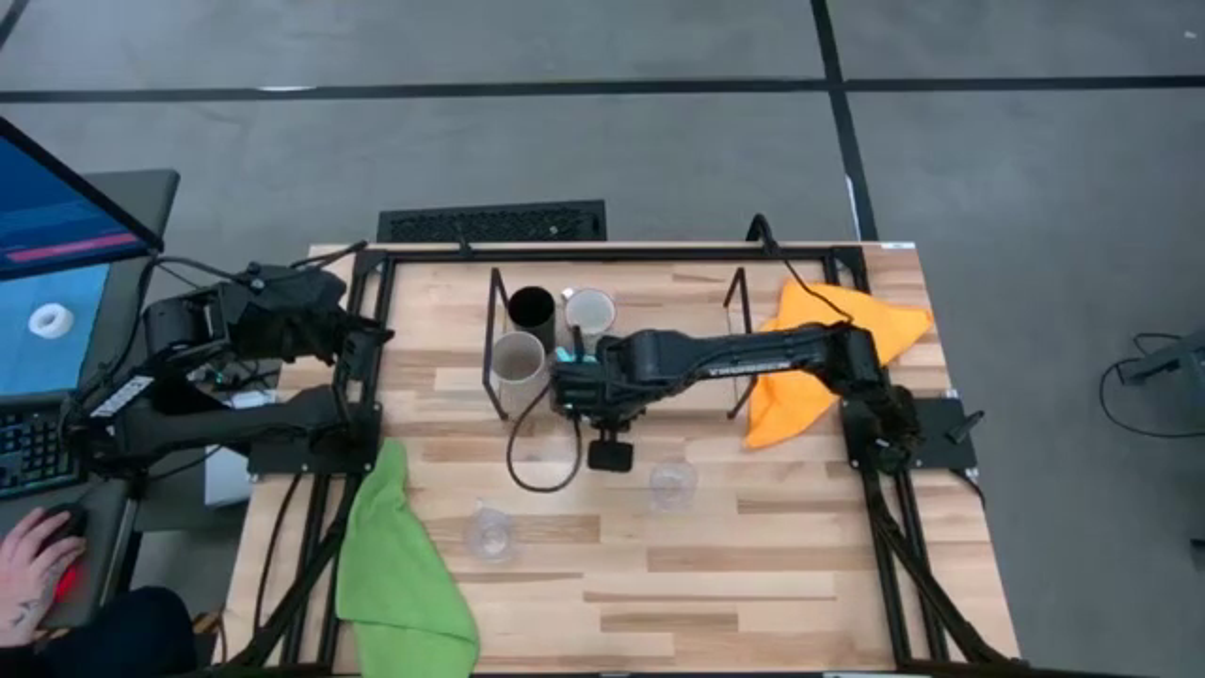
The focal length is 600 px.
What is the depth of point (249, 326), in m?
0.648
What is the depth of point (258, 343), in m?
0.681
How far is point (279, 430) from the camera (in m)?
0.879
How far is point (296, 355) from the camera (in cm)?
72.6
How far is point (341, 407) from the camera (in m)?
0.927
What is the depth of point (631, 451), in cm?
81.6
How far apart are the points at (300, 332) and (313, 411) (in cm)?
22.2
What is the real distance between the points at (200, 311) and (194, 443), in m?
0.265
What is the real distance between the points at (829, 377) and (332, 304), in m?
0.597
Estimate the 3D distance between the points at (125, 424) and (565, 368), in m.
0.577
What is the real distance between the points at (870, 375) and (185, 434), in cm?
88.1
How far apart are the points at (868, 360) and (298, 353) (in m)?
0.680
